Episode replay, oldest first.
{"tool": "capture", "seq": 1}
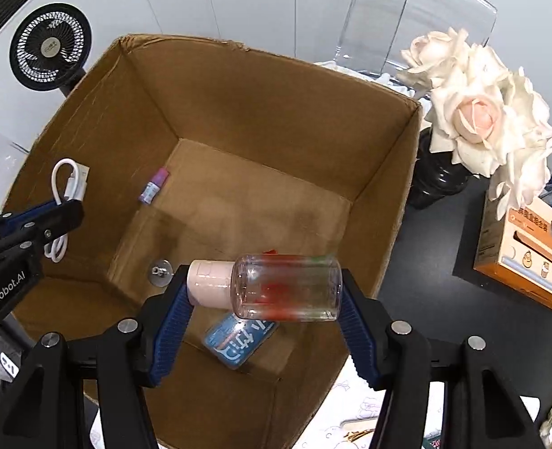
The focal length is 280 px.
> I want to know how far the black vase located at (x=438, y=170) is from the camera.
28.3cm.
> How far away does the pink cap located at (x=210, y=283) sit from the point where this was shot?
10.1cm.
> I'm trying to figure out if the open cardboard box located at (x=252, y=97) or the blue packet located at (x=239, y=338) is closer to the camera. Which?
The open cardboard box.
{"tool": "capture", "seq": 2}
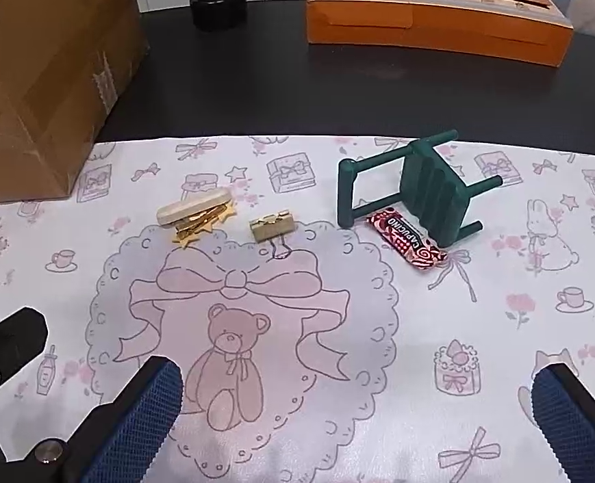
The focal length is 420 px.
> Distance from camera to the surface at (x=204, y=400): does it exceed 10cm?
Yes.
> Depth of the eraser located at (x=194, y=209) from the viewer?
32.9cm.
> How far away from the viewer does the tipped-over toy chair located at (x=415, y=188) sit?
29.6cm.
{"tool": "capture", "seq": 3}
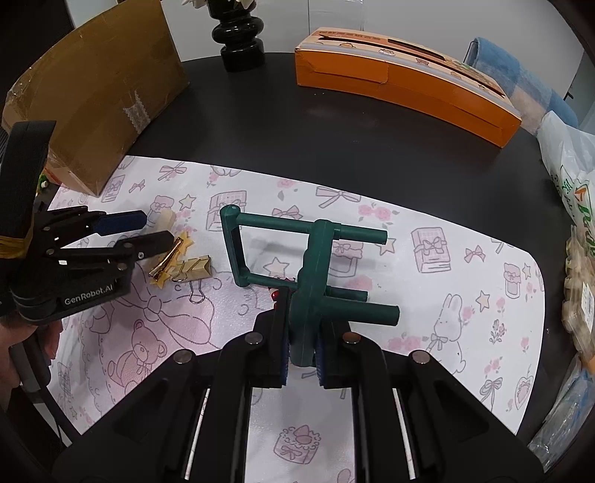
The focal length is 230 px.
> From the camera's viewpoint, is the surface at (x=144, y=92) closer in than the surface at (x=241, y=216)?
No.
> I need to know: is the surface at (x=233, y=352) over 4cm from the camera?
Yes.
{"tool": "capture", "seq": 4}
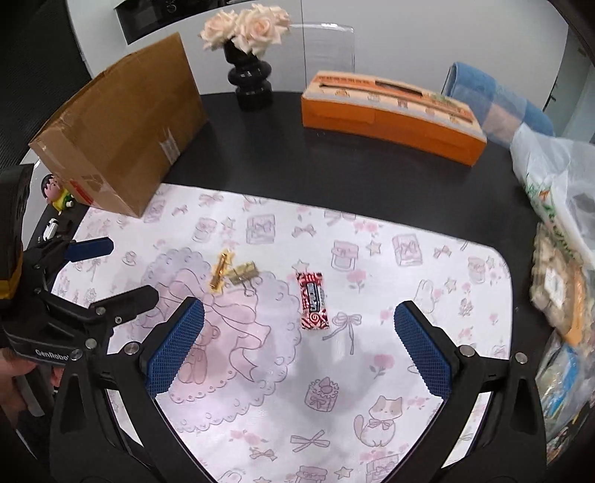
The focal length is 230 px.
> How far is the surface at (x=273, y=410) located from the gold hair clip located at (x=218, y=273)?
16.8cm.
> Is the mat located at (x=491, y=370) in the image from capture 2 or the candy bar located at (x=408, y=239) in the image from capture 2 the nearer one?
The mat.
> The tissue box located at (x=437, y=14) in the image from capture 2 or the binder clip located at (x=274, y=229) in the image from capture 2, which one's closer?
The binder clip.
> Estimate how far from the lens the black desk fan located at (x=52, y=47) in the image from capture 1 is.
38.6cm.
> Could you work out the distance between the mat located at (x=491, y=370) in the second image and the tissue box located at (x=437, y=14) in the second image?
39.6cm.
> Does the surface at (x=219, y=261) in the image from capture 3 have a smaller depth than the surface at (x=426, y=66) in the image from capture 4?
Yes.
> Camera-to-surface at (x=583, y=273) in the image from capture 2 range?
27.8cm.
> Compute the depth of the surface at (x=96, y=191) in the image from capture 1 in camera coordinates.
28.1cm.
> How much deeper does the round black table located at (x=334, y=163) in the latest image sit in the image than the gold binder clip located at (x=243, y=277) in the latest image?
8.5cm.
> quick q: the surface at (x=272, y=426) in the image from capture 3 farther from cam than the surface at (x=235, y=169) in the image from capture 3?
No.
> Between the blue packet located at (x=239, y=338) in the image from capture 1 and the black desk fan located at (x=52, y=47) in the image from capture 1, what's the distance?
72.4cm.
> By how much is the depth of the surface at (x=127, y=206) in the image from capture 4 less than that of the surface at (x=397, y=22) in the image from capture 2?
15.5cm.
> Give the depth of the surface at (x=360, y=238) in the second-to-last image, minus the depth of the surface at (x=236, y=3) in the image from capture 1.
-81.0cm.
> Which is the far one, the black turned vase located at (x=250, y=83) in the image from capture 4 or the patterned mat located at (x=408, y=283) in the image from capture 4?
The black turned vase.
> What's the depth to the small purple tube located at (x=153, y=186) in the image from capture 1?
35.9cm.
